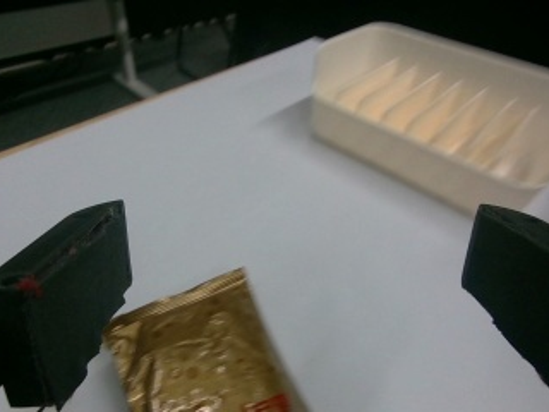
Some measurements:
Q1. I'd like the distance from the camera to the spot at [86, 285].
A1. 2.8 in

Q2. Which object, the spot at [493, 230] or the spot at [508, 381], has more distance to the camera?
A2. the spot at [508, 381]

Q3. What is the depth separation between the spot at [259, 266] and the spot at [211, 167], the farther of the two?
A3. 3.2 in

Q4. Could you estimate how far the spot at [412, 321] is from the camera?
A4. 9.9 in

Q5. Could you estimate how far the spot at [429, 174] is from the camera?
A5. 13.2 in

